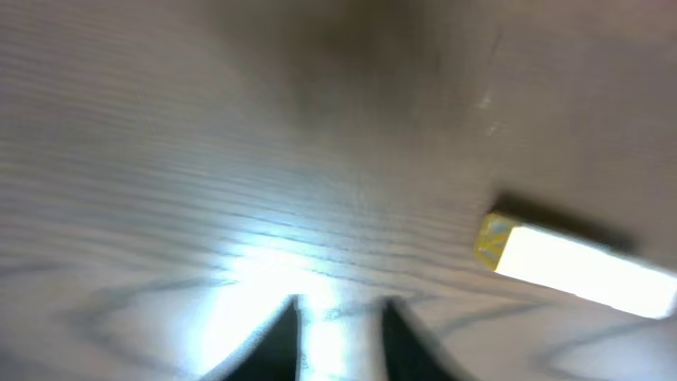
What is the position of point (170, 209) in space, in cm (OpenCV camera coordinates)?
(-9.5, 1.0, 19.0)

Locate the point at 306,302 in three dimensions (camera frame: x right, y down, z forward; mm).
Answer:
(-22, 68, 212)

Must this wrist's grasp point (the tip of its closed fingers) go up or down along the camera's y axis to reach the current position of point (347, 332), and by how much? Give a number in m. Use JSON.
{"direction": "down", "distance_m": 0.057}

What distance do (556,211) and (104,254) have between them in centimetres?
27.6

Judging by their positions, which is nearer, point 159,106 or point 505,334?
point 159,106

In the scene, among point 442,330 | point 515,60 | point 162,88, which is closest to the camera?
point 162,88

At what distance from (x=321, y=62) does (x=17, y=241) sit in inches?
7.44

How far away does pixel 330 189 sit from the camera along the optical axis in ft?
0.66

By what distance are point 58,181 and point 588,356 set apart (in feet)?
1.19

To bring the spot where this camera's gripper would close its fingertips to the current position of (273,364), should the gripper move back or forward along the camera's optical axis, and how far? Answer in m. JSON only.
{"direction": "back", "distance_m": 0.030}

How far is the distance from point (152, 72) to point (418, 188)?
0.16 meters

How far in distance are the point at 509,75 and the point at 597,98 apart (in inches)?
2.44

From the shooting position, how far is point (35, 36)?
16.6cm

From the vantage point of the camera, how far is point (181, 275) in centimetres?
19.8

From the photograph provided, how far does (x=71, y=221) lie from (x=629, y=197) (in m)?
0.34

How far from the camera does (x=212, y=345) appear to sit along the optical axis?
0.21m

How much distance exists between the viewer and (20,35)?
0.17 metres

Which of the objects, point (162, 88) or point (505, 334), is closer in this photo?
point (162, 88)

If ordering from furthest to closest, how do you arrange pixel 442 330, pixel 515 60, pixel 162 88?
pixel 442 330
pixel 515 60
pixel 162 88

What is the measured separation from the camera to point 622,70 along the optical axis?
21.0 cm

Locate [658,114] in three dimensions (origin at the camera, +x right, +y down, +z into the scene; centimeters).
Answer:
(20.4, -4.9, 21.9)

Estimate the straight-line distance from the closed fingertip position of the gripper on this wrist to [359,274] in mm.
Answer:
120

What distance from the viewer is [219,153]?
0.616 ft

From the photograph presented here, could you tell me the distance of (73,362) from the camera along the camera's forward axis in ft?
0.65

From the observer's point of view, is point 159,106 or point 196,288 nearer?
point 159,106

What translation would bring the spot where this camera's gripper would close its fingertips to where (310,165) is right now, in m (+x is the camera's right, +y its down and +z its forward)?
(-0.017, -0.048, 0.100)

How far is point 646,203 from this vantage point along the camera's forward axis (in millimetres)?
231
